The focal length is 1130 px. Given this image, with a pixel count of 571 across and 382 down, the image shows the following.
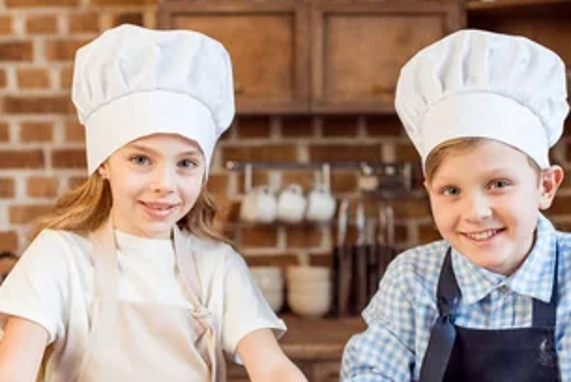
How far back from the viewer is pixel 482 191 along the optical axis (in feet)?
5.11

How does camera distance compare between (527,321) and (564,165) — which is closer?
(527,321)

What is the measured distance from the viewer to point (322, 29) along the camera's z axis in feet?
9.58

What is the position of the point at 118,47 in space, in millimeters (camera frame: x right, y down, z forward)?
(-247, -212, 1685)

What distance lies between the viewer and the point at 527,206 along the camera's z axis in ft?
5.18

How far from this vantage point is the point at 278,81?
9.61 feet

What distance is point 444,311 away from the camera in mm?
1670

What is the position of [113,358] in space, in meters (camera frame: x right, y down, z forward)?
(-0.27, 0.26, 1.75)

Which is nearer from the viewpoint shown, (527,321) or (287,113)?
(527,321)

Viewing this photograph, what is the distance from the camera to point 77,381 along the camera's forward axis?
176 cm

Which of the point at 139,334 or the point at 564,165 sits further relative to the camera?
the point at 564,165

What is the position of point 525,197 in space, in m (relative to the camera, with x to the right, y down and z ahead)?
(0.33, 0.01, 1.58)

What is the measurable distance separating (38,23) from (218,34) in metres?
0.58

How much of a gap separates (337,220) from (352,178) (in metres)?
0.13

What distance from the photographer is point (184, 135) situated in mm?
1645

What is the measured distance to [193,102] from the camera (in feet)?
5.48

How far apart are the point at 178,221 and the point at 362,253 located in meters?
1.27

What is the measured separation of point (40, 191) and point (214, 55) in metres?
1.60

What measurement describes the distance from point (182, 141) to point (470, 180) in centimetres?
42

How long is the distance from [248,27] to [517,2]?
677mm

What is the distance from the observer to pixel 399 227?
10.6 ft
